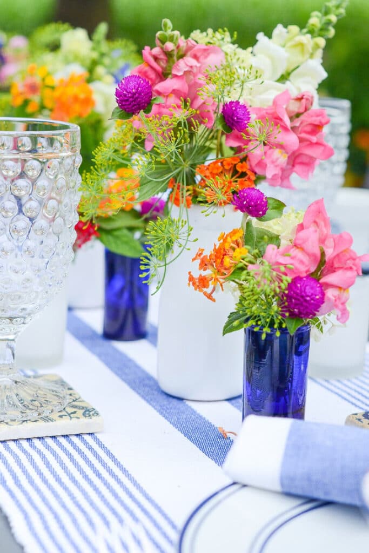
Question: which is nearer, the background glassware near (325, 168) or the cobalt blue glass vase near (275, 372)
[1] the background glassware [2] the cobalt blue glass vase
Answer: 2

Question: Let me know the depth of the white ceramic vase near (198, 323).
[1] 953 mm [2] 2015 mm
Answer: 1

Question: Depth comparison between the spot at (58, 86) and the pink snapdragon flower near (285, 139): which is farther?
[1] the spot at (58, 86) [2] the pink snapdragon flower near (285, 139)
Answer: 1

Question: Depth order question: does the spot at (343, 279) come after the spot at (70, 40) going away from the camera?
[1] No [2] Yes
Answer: 1

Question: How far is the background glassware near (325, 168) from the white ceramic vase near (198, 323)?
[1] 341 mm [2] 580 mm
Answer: 1

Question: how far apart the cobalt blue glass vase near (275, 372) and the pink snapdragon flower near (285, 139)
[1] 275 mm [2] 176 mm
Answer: 2

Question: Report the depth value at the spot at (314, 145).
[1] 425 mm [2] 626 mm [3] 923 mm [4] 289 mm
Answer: 3

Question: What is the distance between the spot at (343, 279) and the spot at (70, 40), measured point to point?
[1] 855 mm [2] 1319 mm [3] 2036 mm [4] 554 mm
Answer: 4

